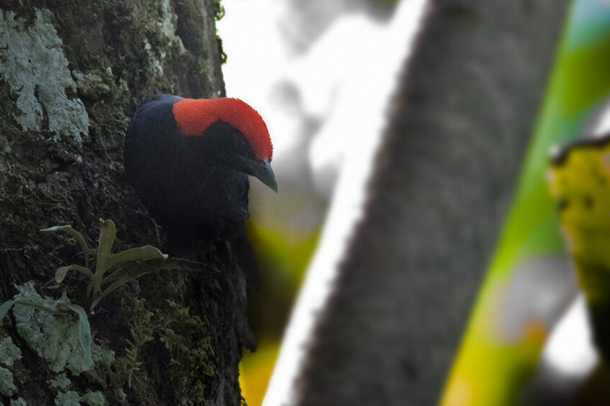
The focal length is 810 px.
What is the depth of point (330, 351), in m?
0.239
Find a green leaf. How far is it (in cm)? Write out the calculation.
Pixel: (144, 269)
Edges: (93, 301), (209, 266)
Apparent size = sqrt((209 - 93)^2 + (301 - 266)^2) = 121 px
Physical size: about 3.7 cm
Distance from the camera = focal length * physical size / apparent size = 810 * 3.7 / 121 = 24.8 cm
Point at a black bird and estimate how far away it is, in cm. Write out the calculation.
Pixel: (199, 170)
Edges: (173, 96), (256, 286)
Apparent size = sqrt((256 - 173)^2 + (286 - 96)^2) = 207 px
Physical size: about 7.8 cm
Distance from the camera = focal length * physical size / apparent size = 810 * 7.8 / 207 = 30.5 cm
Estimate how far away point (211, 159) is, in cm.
31.8
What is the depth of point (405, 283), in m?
0.246
